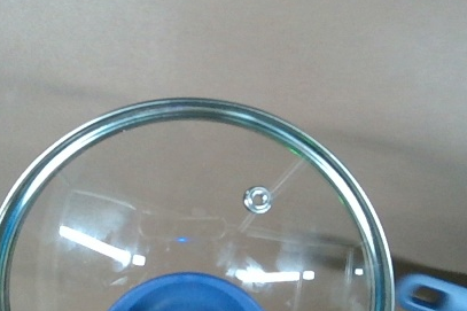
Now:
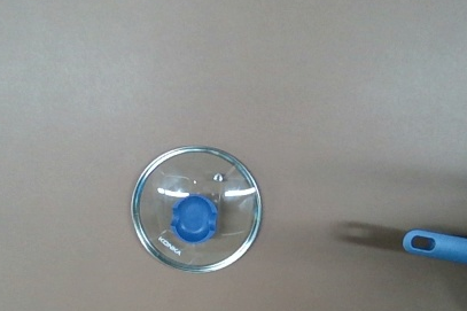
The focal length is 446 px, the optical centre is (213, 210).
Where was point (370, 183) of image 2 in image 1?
[365, 181]
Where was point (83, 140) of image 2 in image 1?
out of view
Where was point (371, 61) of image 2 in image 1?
out of view
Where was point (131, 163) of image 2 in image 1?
[10, 103]
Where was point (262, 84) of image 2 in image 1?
[217, 2]
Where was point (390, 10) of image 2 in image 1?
out of view
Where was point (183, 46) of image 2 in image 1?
out of view
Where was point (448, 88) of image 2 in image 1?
out of view
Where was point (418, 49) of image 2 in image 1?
out of view
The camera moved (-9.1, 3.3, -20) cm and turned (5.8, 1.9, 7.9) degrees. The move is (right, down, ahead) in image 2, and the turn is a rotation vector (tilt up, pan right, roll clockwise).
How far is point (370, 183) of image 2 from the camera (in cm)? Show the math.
Match in image 1: (365, 181)
Lens distortion: small
Without the rotation = (365, 181) rotated by (-5.8, -1.9, -7.9) degrees = (346, 207)
Shift in x = 346 − 370 = -24 px
Pixels from centre = 346 − 213 = 133 px
Depth = (focal length × move right − pixels from centre × move ahead) / shift = (446 × (-9.1) − 133 × (-20)) / (-24) = (-4058.6 − (-2660)) / (-24) = -1398.6 / (-24) = 58.3 cm
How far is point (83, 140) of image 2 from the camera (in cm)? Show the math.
Match in image 1: out of view, so can't triangulate
Estimated depth ≈ 58.3 cm
